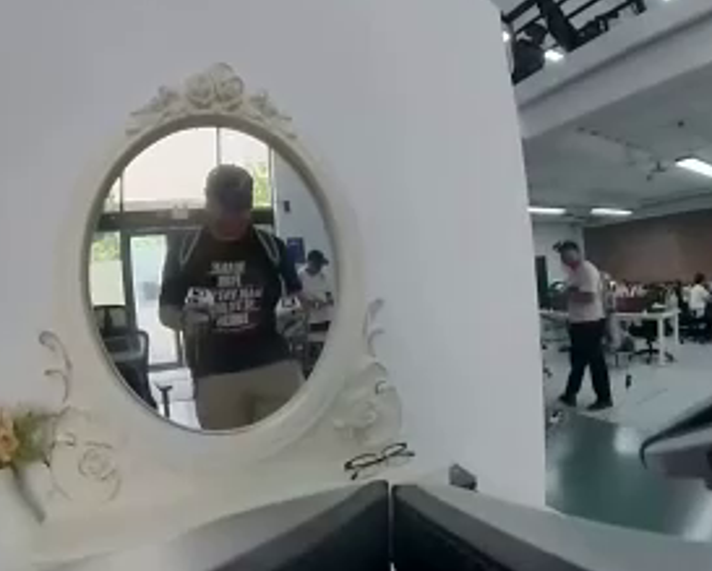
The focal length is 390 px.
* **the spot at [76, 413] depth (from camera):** 55.9cm
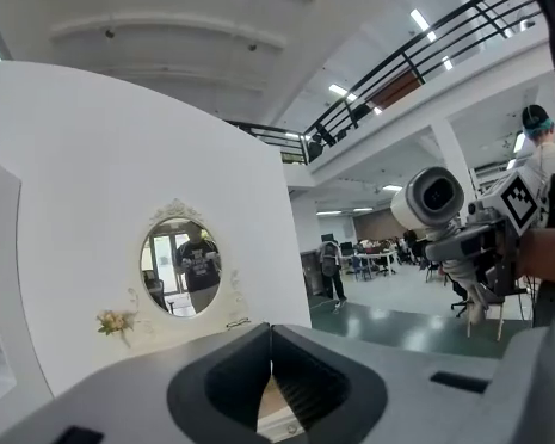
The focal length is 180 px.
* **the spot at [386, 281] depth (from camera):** 461.7cm
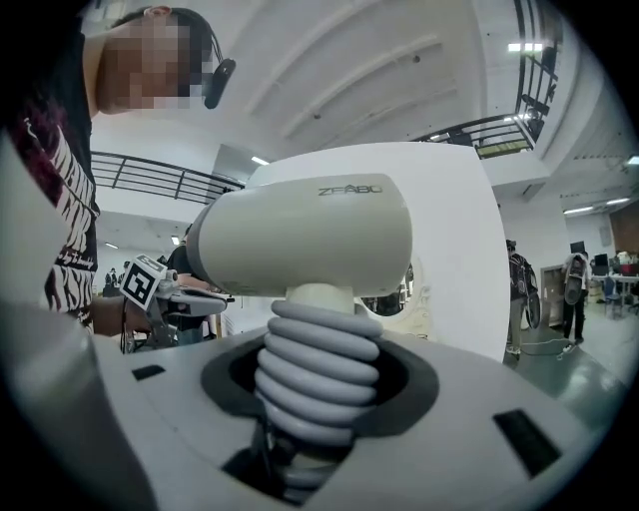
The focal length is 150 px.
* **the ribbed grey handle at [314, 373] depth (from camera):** 6.1cm
